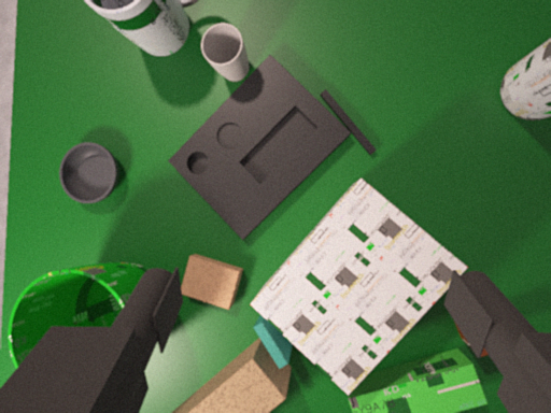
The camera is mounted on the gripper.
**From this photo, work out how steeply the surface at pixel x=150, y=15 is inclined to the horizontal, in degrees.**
89 degrees

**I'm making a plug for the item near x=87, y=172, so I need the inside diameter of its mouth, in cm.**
8 centimeters

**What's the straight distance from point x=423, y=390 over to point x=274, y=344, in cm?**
18 centimeters

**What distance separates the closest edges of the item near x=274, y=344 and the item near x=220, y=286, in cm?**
4 centimeters

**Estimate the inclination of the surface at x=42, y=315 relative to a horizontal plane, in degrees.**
86 degrees

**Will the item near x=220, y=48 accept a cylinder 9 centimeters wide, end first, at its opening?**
no

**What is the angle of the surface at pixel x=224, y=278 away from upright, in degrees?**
90 degrees

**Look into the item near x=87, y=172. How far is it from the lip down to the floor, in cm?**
2 centimeters

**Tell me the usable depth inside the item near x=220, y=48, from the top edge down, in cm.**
6 centimeters

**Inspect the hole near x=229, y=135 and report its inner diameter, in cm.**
3 centimeters

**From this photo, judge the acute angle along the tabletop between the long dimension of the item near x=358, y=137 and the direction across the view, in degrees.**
52 degrees

